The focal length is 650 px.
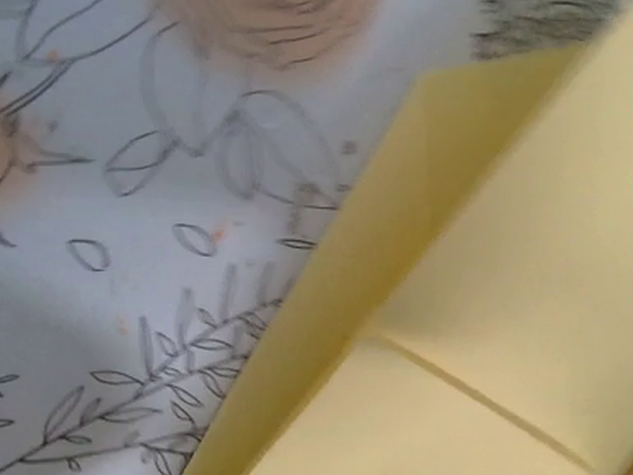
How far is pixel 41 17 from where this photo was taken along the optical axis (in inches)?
3.31

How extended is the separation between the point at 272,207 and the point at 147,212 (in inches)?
0.82

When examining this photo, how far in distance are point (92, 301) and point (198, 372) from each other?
2.2 centimetres

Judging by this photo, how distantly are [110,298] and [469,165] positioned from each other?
71mm

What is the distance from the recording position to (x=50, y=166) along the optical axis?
89mm

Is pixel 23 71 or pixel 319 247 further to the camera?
pixel 319 247

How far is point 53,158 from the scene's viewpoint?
0.09m

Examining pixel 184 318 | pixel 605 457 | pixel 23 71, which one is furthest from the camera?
pixel 605 457

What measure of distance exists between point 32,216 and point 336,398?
0.06m

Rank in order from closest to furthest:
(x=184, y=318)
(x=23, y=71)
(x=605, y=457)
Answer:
(x=23, y=71) → (x=184, y=318) → (x=605, y=457)

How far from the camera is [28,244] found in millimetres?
89

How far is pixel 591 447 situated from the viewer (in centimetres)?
14.1

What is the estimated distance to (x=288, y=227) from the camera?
111 mm

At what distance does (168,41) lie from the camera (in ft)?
0.30

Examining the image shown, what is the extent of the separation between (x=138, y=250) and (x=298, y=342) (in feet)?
0.11

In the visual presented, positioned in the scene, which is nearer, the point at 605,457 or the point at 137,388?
the point at 137,388

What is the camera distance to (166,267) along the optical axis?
101 mm

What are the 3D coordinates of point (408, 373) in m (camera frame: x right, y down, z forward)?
(0.018, 0.026, 0.123)

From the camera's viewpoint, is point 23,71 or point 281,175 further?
point 281,175

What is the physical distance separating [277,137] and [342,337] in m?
0.04

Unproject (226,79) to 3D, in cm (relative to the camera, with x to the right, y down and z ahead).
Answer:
(-1.3, -2.3, 9.9)

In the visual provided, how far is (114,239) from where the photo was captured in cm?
9.5

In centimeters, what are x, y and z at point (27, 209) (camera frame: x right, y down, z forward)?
(-3.8, -0.3, 8.8)
